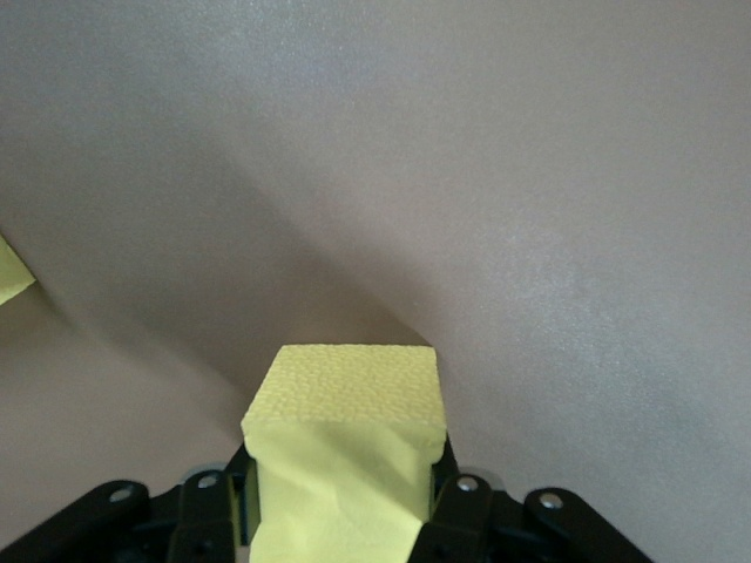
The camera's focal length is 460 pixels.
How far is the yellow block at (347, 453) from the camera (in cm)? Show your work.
Real size ≈ 5.4 cm
Edges: (250, 453), (441, 453)
Apparent size = 441 - 250 = 191 px
Distance = focal length * real size / apparent size = 460 * 5.4 / 191 = 13.0 cm
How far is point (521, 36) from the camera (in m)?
0.151
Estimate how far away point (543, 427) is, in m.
0.185
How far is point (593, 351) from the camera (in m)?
0.176
